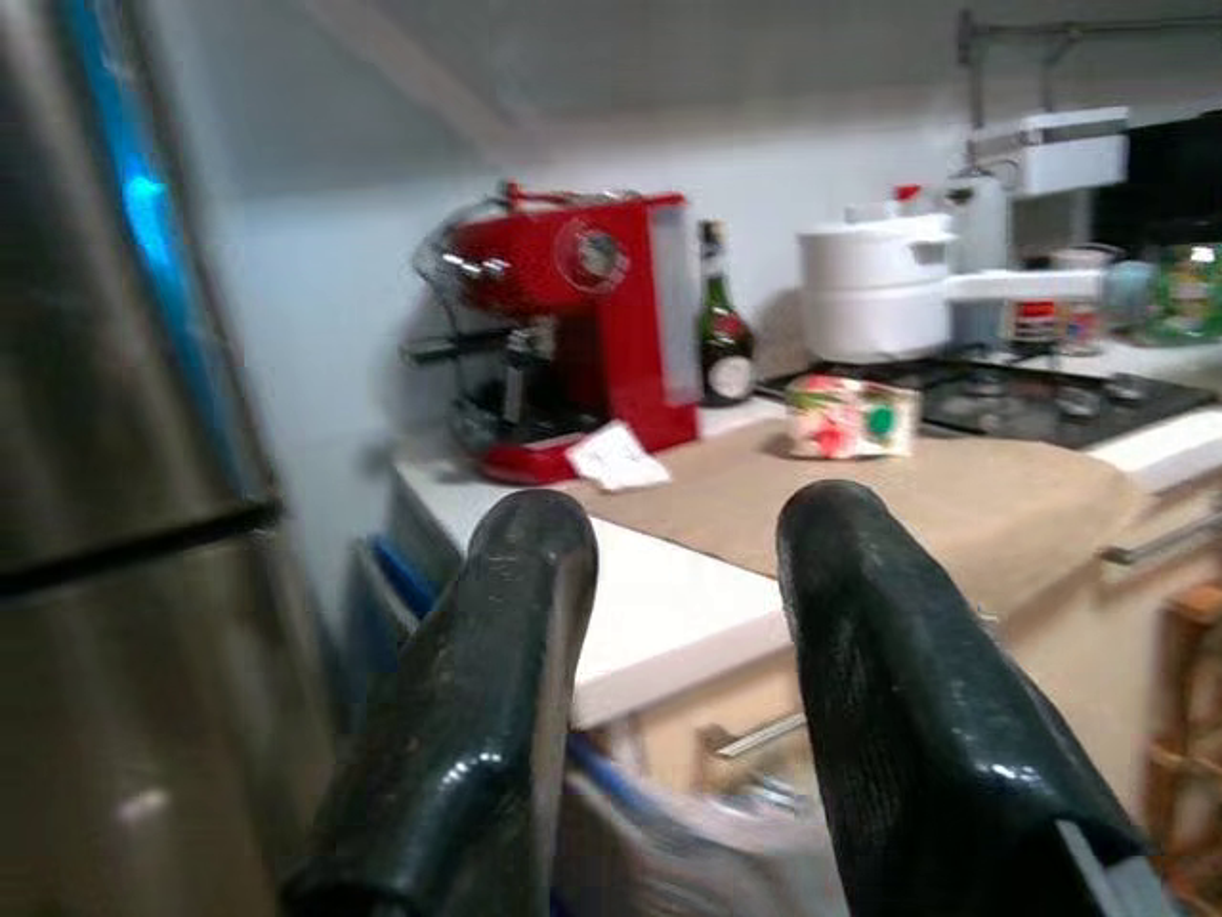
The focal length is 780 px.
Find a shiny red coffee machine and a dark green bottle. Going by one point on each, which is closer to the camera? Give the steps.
Shiny red coffee machine: at (587, 272), depth: about 75.1 cm
Dark green bottle: at (728, 342), depth: about 96.6 cm
Comparison: 75.1 < 96.6
Answer: shiny red coffee machine
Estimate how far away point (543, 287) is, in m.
0.741
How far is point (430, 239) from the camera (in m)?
0.897
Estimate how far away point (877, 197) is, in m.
1.178
